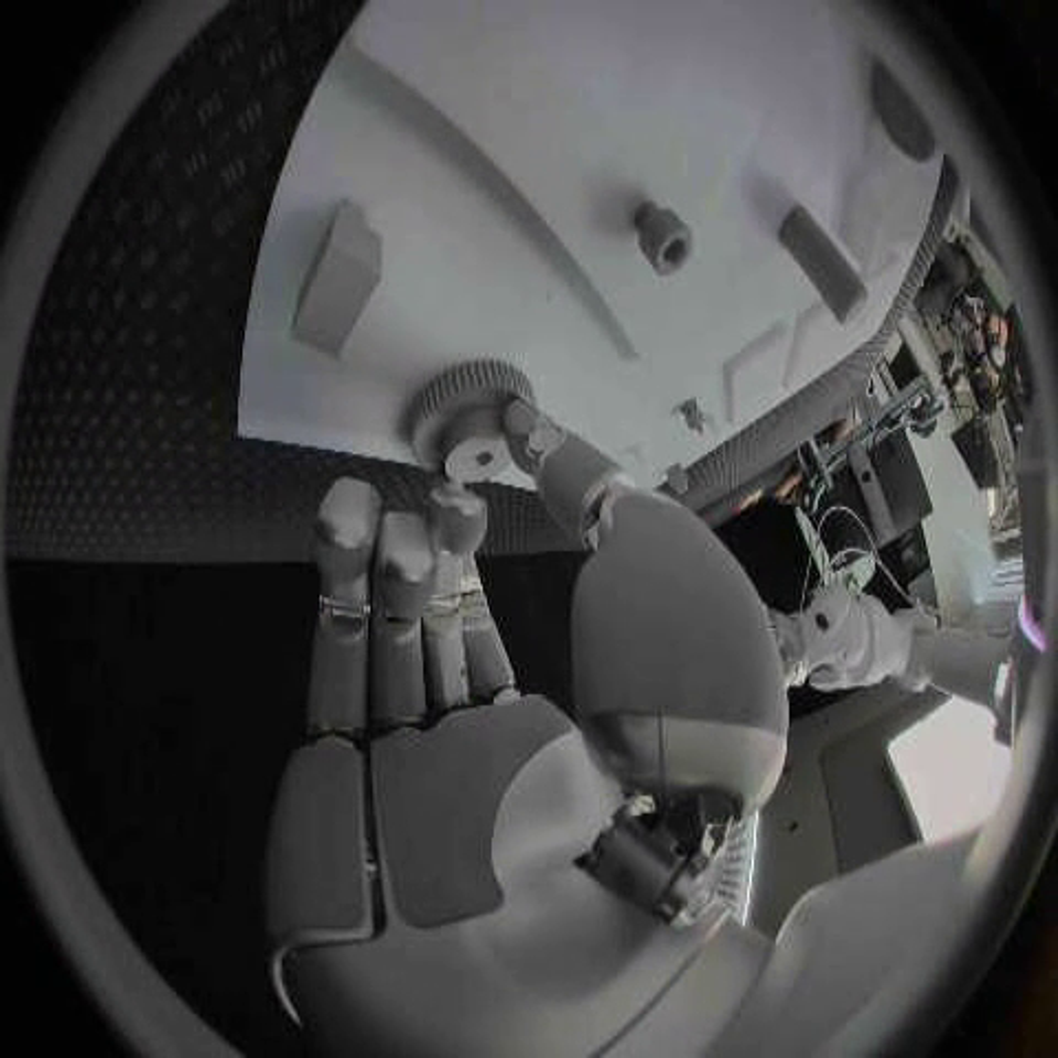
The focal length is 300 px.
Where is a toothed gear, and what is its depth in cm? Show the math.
Pixel: (468, 391)
Endpoints: (411, 438), (523, 375)
Size in the image = sqrt((523 - 411)**2 + (438 - 375)**2) = 129 px
Physical size ~ 5.1 cm
Depth = focal length * physical size / size in the image = 300 * 5.1 / 129 = 11.9 cm
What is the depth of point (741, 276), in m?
0.089
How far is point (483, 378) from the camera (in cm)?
11.1
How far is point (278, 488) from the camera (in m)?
0.128
